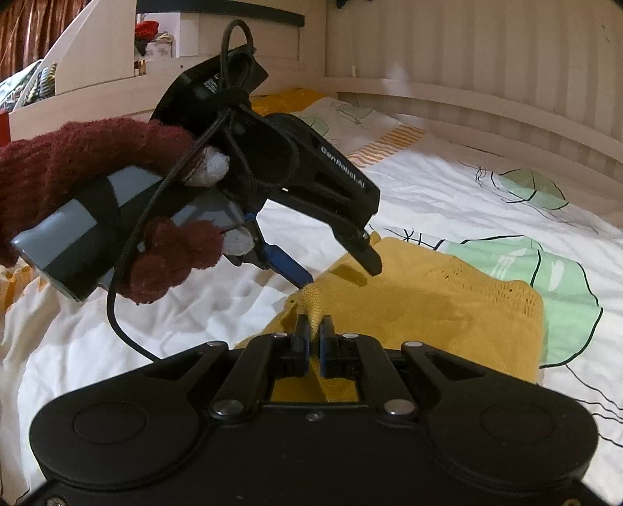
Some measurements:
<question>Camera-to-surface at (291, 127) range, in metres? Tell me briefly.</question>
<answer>Close to 0.136m.</answer>
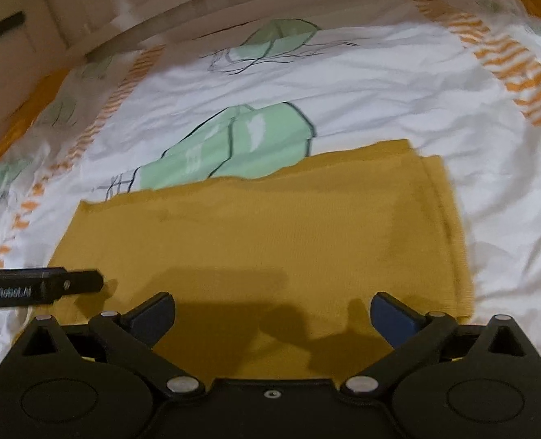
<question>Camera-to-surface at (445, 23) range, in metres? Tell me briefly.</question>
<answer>Close to 0.468m.</answer>
